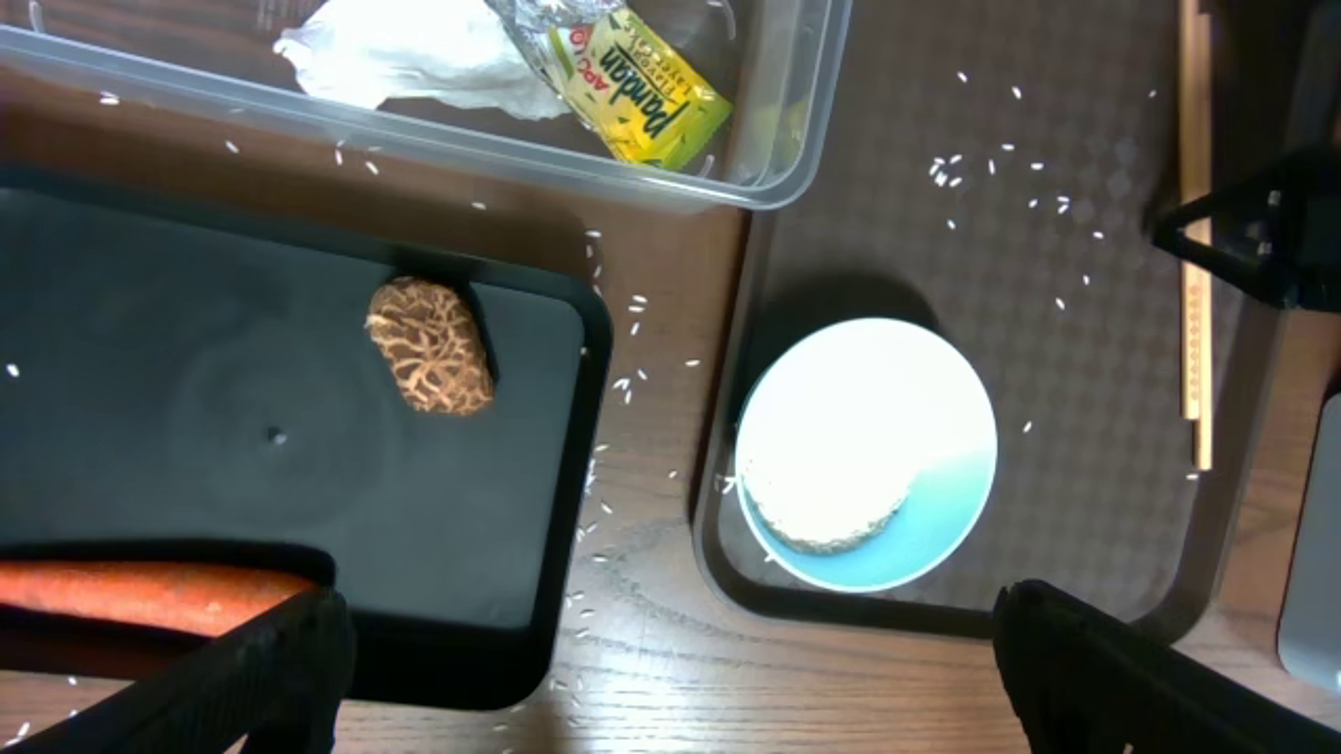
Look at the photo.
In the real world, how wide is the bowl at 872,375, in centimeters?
11.6 cm
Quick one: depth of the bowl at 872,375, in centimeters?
31.7 cm
